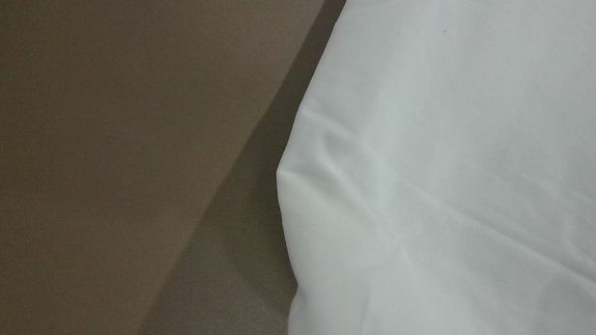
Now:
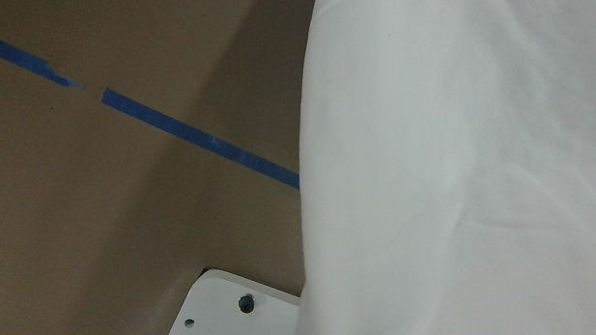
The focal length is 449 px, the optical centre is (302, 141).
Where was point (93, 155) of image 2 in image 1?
out of view
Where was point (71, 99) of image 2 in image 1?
out of view
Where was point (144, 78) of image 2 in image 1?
out of view
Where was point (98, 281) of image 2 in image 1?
out of view
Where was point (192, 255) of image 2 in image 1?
out of view
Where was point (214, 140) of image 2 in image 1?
out of view
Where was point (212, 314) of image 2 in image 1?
out of view
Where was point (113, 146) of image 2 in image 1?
out of view
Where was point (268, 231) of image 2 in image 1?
out of view
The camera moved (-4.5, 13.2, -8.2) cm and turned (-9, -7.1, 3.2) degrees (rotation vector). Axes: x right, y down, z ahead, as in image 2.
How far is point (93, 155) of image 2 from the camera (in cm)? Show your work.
Same point in image 1: out of view, so can't triangulate
Depth by eye ~ 28.7 cm
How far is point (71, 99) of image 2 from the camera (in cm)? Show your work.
Same point in image 1: out of view, so can't triangulate
Depth by eye ~ 28.0 cm
